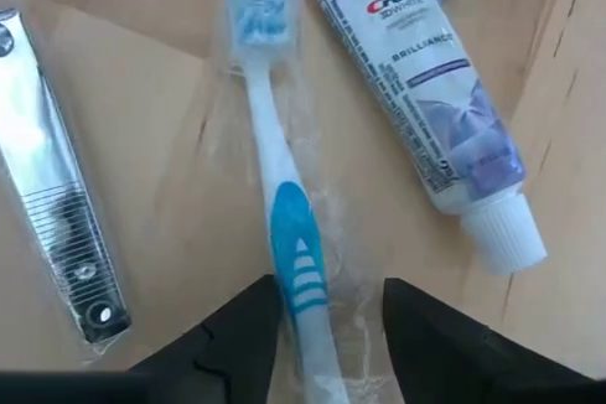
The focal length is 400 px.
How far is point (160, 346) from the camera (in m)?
0.102
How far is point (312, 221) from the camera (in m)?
0.100
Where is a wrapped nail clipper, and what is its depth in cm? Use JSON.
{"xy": [37, 184], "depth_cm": 9.0}
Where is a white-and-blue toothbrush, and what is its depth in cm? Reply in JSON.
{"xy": [288, 233], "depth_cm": 9.6}
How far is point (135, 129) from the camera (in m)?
0.104
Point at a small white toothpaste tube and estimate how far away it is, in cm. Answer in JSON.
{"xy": [440, 109], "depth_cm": 10.0}
